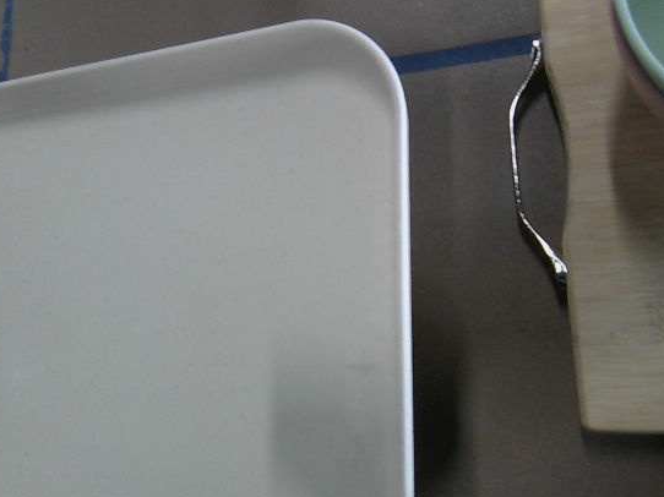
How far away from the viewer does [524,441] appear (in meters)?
0.250

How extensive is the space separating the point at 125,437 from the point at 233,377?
0.166 ft

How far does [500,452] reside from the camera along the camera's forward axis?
0.253m

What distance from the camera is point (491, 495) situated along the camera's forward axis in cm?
25.2

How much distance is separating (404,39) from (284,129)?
0.358ft

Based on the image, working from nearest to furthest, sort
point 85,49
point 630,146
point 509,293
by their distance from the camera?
point 630,146 → point 509,293 → point 85,49

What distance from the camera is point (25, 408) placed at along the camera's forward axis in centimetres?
24.0

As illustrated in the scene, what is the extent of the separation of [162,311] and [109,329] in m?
0.026

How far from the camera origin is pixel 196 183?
0.222 m

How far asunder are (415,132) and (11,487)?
0.795 feet

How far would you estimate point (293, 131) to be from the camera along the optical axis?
0.775 feet

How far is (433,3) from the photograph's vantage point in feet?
0.986

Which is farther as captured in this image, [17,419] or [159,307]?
[17,419]

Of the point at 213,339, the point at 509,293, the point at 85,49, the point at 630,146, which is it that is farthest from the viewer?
the point at 85,49

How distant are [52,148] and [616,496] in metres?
0.289

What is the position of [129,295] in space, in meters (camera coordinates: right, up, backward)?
(-0.079, -0.018, -0.224)

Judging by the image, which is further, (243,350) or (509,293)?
(509,293)

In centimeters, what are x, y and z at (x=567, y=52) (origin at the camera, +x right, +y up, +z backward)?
(10.8, 9.0, -25.3)

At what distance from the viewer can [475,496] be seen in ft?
0.834

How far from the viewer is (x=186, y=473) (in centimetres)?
21.2

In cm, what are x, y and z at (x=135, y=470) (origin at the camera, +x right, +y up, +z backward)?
(-7.4, -8.4, -21.9)

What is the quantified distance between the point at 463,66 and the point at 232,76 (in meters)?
0.123

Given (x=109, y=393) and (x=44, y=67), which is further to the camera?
(x=44, y=67)
